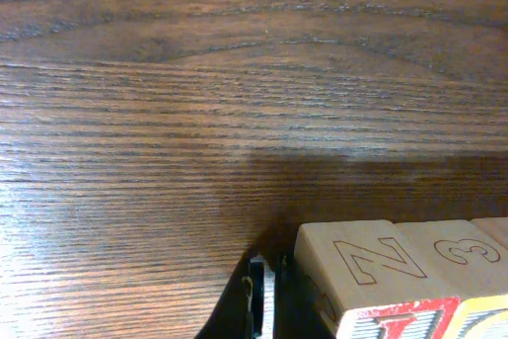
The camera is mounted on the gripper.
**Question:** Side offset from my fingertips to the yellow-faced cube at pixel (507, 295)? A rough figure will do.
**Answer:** 61 mm right

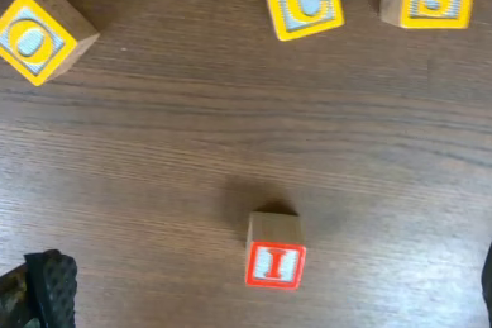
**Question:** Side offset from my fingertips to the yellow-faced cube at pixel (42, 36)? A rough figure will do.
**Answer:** 98 mm left

